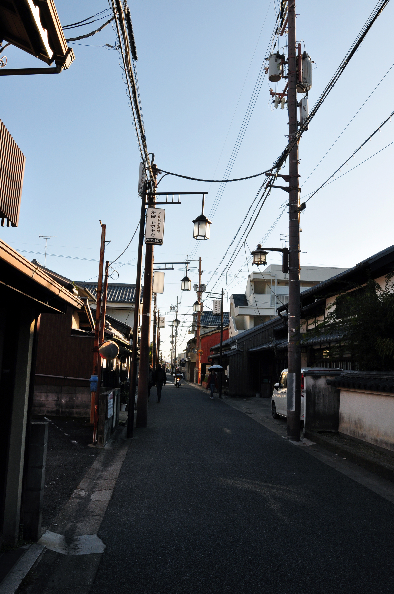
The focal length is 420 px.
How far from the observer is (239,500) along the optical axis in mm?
6215

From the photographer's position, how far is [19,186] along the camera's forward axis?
4.57 metres

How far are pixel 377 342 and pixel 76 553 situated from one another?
709cm

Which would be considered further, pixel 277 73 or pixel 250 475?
pixel 277 73

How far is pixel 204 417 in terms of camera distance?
1647 cm

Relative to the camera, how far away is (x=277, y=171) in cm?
1238

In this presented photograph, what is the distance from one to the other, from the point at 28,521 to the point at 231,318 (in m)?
42.9

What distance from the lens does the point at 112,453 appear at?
31.5ft

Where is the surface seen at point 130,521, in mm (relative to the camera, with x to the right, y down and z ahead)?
(-843, 2841, 5312)

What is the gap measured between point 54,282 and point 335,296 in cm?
1344

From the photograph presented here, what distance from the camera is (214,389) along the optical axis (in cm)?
3133

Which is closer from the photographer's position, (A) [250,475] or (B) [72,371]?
(A) [250,475]

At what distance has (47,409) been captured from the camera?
14391 millimetres

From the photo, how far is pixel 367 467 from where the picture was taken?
8.16 metres

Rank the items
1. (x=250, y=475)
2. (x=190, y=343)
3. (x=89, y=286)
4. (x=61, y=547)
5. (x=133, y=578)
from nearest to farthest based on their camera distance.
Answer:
(x=133, y=578)
(x=61, y=547)
(x=250, y=475)
(x=89, y=286)
(x=190, y=343)

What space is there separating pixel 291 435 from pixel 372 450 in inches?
118

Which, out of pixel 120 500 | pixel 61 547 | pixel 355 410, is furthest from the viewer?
pixel 355 410

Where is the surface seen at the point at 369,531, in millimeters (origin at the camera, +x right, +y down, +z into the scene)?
(2101, 2854, 5117)

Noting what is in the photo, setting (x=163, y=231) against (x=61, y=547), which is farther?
(x=163, y=231)

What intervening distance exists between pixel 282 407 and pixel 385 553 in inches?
445

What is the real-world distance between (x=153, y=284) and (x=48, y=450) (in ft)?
39.9

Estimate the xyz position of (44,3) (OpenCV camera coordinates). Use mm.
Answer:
(-1452, -2785, 3986)

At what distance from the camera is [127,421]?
37.9 ft
